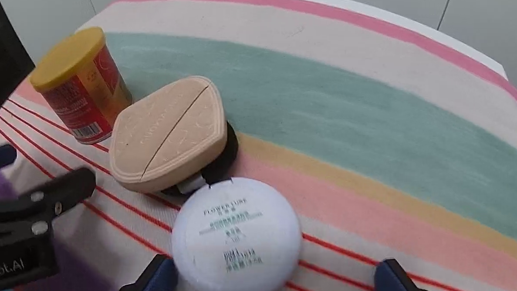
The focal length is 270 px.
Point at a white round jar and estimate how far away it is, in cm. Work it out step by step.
Location: (235, 241)
Edge pixels: (174, 221), (299, 258)
Apparent size = √((299 - 174)² + (258 - 221)²) = 130 px
True size ≈ 5.6 cm
Depth = focal length × true size / apparent size = 270 × 5.6 / 130 = 11.6 cm
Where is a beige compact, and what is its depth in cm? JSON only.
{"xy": [168, 134], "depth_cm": 11.4}
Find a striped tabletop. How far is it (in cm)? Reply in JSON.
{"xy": [380, 120], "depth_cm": 15.8}
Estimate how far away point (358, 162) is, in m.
0.143
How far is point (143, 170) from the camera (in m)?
0.105
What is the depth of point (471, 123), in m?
0.160
